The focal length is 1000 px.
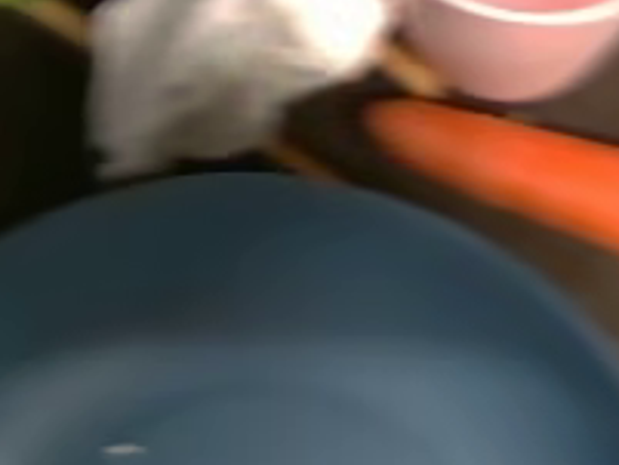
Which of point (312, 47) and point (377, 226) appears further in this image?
point (312, 47)

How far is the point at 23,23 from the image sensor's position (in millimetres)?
281

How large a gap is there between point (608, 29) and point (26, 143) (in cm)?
15.8

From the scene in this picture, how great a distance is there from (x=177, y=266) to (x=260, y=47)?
0.06 m

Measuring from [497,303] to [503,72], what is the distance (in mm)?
53

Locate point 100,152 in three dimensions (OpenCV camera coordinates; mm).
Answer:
(-54, -22, 272)

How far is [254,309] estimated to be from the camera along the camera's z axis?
0.24 metres

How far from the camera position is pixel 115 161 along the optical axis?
25.3cm

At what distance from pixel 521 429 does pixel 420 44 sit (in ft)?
0.30

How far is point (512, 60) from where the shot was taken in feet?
0.70

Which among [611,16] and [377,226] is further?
[377,226]

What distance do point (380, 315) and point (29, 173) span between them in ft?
0.34

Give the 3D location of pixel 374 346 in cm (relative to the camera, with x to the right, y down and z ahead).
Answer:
(1.6, 2.7, 24.2)

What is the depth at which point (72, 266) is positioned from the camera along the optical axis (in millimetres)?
228

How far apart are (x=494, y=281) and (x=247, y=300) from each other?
61 millimetres

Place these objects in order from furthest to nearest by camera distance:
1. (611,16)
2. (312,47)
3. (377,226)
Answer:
(312,47), (377,226), (611,16)

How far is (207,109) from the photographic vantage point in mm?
247

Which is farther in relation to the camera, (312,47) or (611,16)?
(312,47)

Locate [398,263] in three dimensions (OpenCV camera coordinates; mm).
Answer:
(20, 6, 221)

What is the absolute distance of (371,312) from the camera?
0.23 meters

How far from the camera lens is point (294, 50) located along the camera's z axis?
23.8 cm

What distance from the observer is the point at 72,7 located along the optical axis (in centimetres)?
27.9

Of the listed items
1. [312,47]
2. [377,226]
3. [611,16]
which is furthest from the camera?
[312,47]
